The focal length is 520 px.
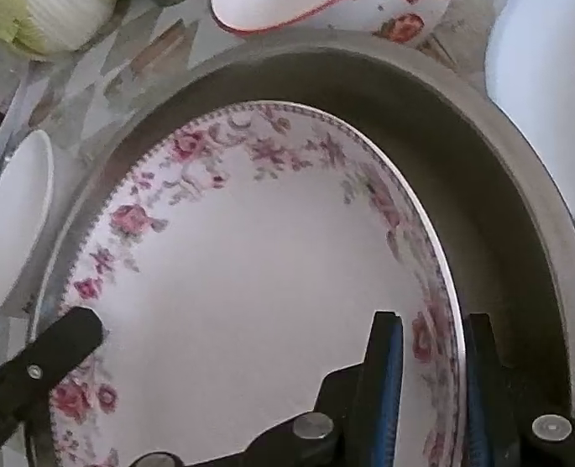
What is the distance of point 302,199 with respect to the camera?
0.172 metres

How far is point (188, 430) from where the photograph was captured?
19.0cm

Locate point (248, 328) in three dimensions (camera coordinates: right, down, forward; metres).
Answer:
(-0.015, 0.034, 0.183)

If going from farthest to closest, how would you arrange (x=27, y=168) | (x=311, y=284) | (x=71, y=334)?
(x=27, y=168) → (x=71, y=334) → (x=311, y=284)

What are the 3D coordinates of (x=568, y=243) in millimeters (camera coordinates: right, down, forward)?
(61, 3, 100)

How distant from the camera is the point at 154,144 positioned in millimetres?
217

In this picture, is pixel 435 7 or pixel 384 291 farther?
pixel 435 7

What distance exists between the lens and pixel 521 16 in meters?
0.130

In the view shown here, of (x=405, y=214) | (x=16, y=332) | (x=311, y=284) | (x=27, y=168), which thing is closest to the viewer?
(x=405, y=214)

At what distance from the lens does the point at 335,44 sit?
6.42 inches

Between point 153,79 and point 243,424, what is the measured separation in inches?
10.53

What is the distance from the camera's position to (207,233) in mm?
201

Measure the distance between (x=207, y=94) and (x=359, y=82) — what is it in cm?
7.2

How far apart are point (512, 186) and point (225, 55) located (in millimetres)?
132

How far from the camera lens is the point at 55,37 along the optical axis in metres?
0.435

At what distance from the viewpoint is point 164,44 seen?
369mm

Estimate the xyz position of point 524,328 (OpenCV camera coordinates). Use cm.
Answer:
(5.4, 2.3, 11.0)

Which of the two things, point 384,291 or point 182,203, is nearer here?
point 384,291

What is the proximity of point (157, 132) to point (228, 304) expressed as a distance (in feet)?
0.264

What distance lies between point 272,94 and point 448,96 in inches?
3.01

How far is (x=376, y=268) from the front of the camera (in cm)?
15.0

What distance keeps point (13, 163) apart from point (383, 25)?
273mm
